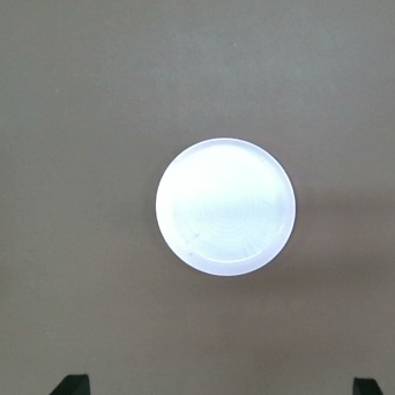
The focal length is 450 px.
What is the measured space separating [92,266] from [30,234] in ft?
0.320

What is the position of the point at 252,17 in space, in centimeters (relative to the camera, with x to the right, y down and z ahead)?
(6.9, -22.5, 56.7)

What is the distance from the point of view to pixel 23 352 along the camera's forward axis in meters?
0.695

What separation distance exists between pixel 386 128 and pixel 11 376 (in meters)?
0.657

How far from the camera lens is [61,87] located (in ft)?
2.038

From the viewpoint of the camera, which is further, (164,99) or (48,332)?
(48,332)

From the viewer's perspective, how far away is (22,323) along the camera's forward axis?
2.253 feet

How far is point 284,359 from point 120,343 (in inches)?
9.57

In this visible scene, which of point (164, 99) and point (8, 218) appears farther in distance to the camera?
point (8, 218)

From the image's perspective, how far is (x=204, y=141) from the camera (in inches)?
23.01

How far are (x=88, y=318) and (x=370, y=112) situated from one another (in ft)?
1.604

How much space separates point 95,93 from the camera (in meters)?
0.615

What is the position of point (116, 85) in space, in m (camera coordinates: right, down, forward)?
(-0.104, -0.146, 0.609)

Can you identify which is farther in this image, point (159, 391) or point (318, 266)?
point (159, 391)

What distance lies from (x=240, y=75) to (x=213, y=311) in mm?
325

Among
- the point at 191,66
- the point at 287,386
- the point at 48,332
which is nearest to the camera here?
the point at 191,66

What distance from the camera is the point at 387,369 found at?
0.605 metres

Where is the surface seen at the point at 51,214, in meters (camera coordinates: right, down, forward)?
(-0.202, 0.024, 0.652)

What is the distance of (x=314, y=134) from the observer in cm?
57.5

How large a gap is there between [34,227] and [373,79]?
50.2 cm

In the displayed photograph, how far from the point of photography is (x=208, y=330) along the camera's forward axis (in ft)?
2.104

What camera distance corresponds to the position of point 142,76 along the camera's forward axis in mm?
601

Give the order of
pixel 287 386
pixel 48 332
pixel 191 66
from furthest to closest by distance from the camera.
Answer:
pixel 48 332 → pixel 287 386 → pixel 191 66
